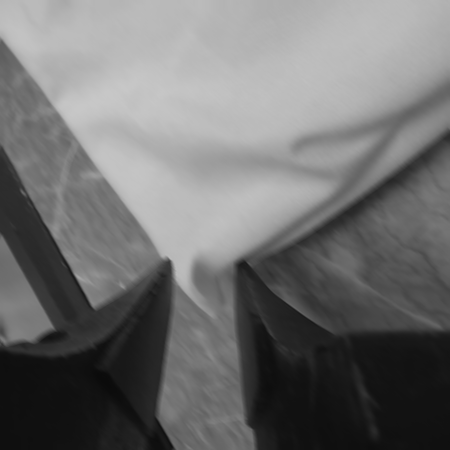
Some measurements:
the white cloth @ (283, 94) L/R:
right
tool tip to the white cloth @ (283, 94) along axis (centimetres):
1.7
